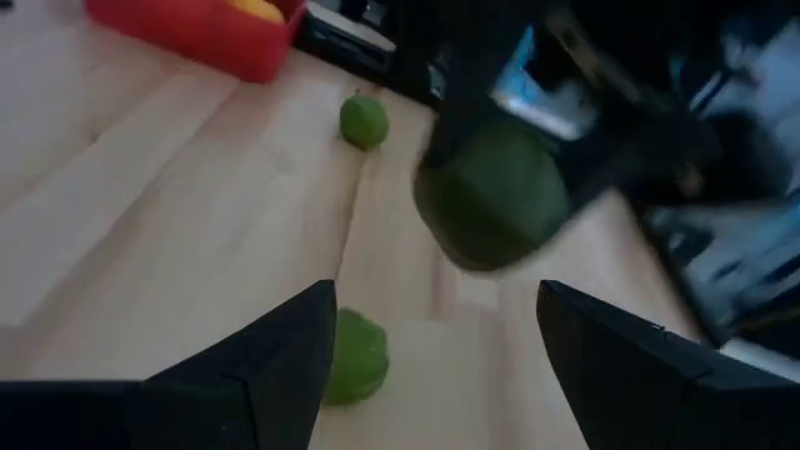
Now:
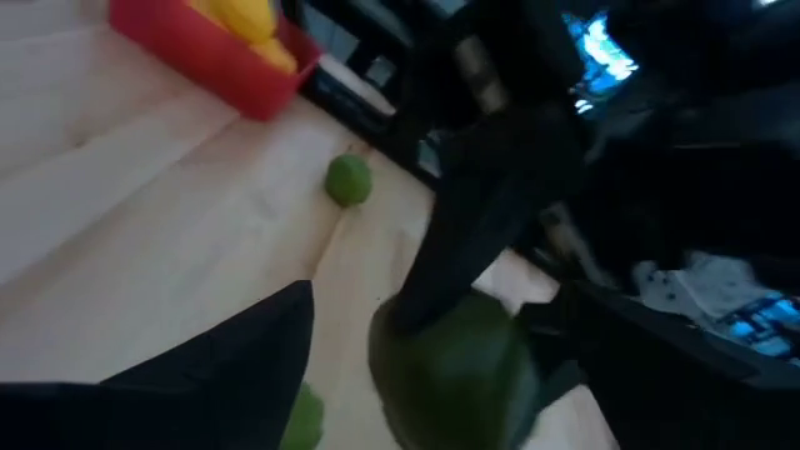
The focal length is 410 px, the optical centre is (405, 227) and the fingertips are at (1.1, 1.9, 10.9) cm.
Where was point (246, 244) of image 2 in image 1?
[277, 203]
